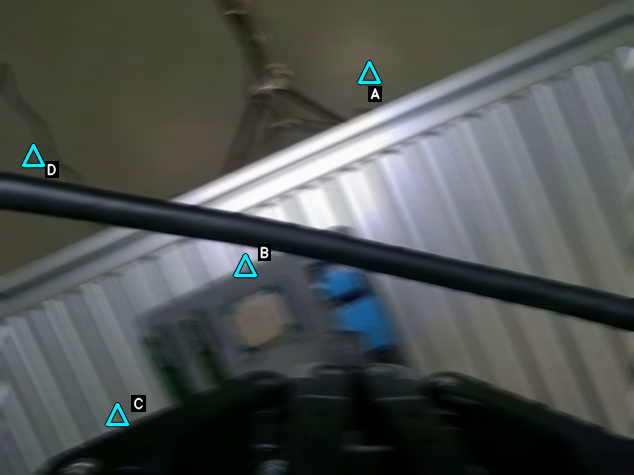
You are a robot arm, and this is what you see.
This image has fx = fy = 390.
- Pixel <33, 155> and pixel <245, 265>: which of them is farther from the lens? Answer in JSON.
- {"answer": "pixel <33, 155>"}
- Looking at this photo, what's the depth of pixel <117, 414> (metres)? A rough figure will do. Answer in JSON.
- {"answer_m": 0.36}
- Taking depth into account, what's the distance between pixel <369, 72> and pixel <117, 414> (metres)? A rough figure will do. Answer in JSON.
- {"answer_m": 1.17}
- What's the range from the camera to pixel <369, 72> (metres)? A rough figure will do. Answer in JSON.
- {"answer_m": 1.23}
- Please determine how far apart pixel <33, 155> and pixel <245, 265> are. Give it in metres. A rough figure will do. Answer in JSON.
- {"answer_m": 1.25}
